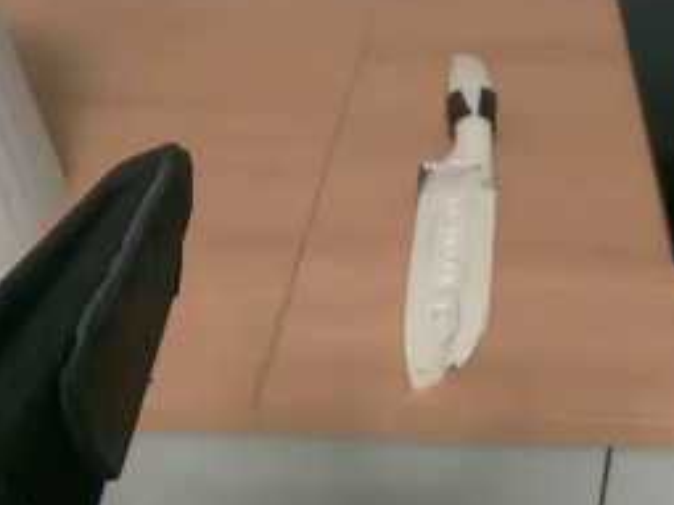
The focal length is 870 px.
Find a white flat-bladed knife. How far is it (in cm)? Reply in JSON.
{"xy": [450, 265], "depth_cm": 39.6}
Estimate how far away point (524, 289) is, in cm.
40.2
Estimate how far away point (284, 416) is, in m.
0.360
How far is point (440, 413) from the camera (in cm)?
35.6
